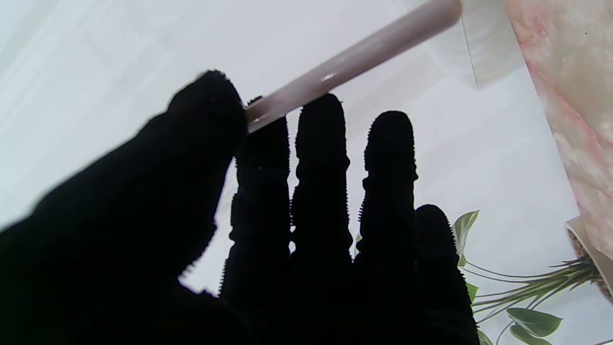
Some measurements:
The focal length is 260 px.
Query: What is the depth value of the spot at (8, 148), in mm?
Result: around 422 millimetres
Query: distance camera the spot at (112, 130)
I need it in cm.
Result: around 41.1 centimetres
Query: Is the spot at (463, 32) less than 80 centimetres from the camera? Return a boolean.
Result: true
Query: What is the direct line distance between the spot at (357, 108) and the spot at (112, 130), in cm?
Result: around 38.9 centimetres
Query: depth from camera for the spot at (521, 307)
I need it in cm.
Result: around 50.7 centimetres
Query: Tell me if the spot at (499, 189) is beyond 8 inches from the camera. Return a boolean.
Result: true
